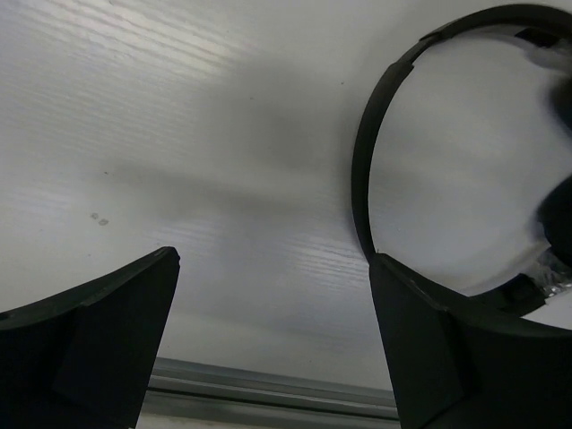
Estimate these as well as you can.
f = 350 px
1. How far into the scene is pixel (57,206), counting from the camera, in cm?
17.8 cm.
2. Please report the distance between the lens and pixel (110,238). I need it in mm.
187 mm.
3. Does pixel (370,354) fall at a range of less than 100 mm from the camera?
No.
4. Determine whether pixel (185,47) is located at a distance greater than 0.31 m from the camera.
No.
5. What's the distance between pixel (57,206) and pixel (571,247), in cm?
27.9 cm.
